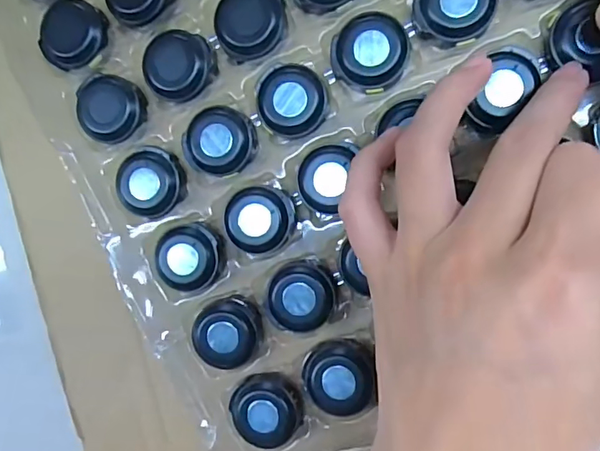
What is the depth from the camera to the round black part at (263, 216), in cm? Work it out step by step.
Edge pixels: (224, 219), (294, 219)
True span across the line of sight ~ 3.0 cm
Apparent span = 294 - 224 = 70 px
Focal length ~ 480 px
Distance from the camera = focal length * true span / apparent span = 480 * 3.0 / 70 = 20.6 cm
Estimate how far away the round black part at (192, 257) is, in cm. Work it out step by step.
Edge pixels: (188, 224), (188, 291)
True span across the line of sight ~ 2.9 cm
Apparent span = 291 - 224 = 67 px
Distance from the camera = focal length * true span / apparent span = 480 * 2.9 / 67 = 20.8 cm
